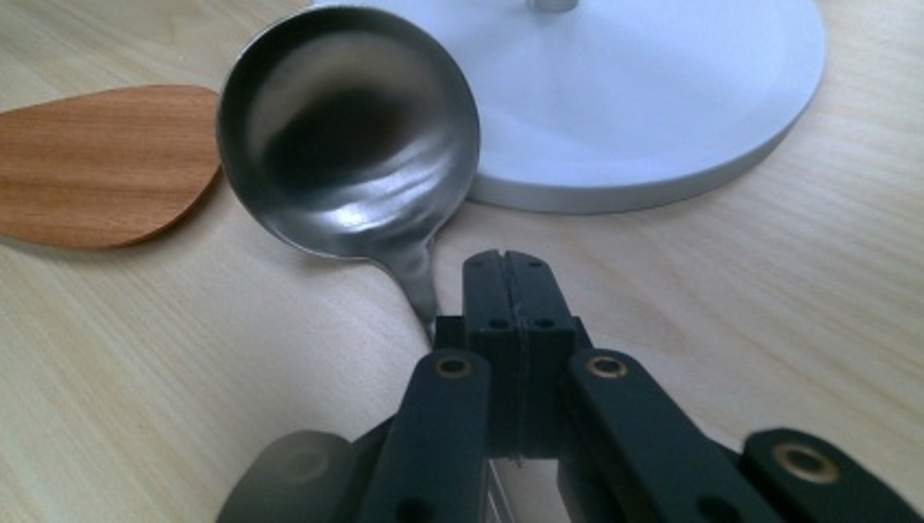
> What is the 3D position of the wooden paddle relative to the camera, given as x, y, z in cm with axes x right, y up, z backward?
-12.3, 3.7, -16.4
